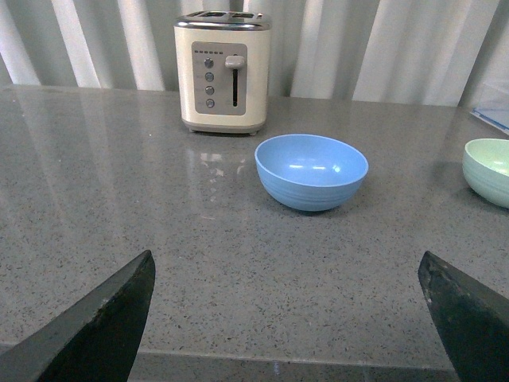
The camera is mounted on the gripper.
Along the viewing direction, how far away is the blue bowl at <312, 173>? 44.4 cm
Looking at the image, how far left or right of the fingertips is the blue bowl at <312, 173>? 7.2 cm to the right
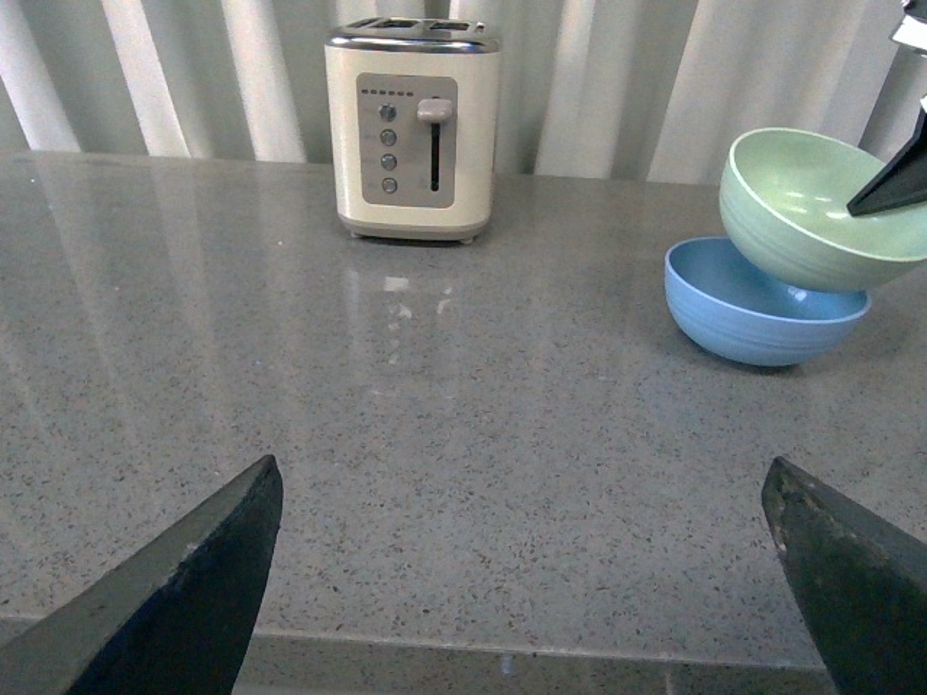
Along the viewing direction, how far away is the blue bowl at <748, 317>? 35.7 cm
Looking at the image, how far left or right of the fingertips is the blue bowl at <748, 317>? 16.8 cm to the right
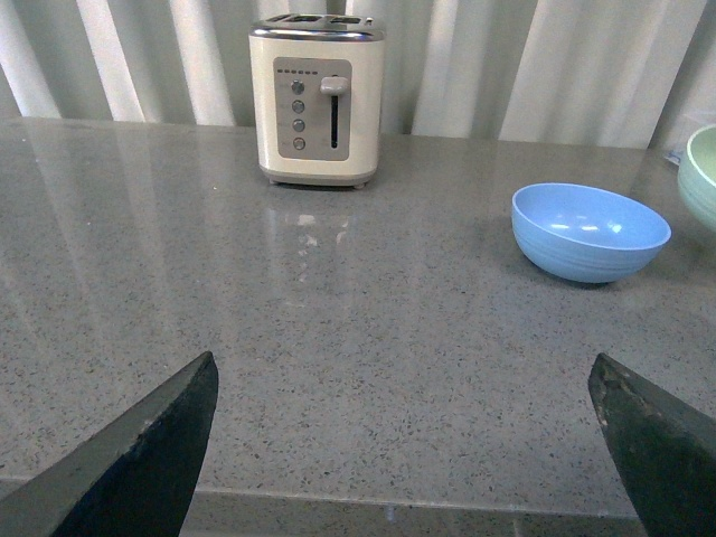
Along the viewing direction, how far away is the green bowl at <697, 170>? 37.2 cm
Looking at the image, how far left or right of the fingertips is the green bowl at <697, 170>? 27.8 cm to the right
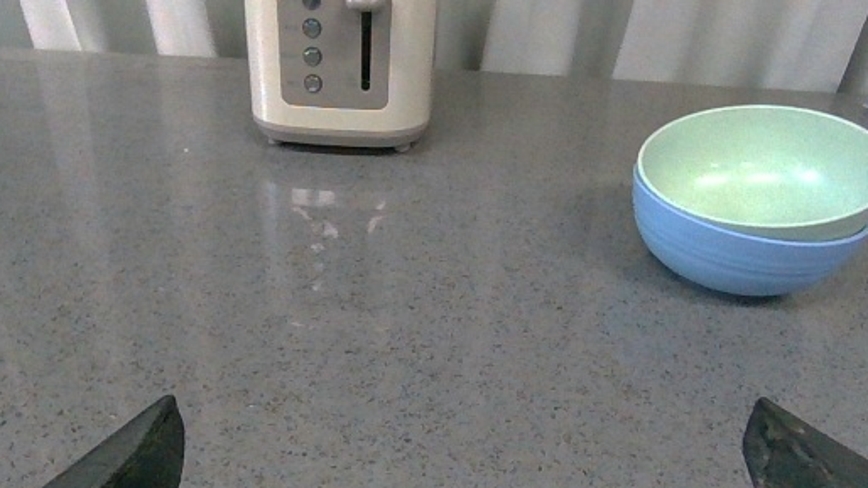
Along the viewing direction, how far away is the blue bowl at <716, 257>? 37.1 cm
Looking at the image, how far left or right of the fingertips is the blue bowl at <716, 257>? 17.0 cm to the right
